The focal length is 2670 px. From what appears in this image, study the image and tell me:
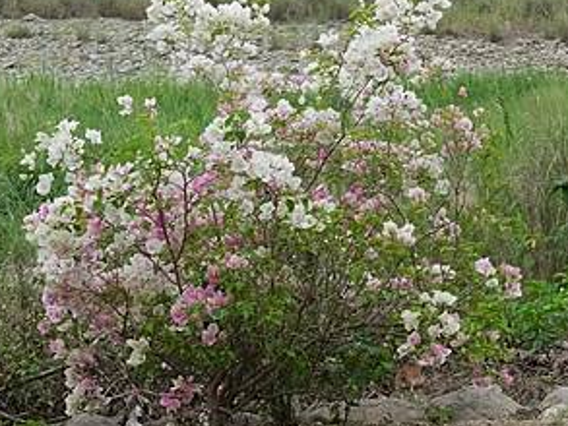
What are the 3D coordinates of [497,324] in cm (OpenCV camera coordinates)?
(64, 33, 800)

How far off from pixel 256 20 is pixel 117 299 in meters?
1.04

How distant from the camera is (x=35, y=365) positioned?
8970 mm

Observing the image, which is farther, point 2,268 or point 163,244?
point 2,268

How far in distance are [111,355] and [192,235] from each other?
27.9 inches

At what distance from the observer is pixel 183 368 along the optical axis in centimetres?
783

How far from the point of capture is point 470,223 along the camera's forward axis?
29.2ft

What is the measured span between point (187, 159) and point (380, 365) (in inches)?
37.9

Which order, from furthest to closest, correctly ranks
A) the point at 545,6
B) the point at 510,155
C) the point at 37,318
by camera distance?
the point at 545,6 > the point at 510,155 > the point at 37,318

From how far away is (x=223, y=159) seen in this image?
292 inches

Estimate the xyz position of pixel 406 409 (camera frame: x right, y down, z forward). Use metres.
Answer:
(0.37, 0.60, 8.14)

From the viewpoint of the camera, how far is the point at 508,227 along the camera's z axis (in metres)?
8.83

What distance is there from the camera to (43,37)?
100 ft

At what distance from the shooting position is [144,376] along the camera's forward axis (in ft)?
26.1

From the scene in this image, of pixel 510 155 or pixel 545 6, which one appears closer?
pixel 510 155

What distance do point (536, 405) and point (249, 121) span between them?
1.62 metres

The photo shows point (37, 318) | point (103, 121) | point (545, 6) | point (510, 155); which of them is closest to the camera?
point (37, 318)

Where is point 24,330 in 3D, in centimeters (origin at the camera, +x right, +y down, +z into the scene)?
(-90, 41, 927)

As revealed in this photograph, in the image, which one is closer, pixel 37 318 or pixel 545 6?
pixel 37 318

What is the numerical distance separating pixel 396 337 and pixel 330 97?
0.81 meters

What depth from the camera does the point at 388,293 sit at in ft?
25.8

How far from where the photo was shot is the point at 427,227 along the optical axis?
8.42m

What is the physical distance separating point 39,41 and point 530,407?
21994 mm
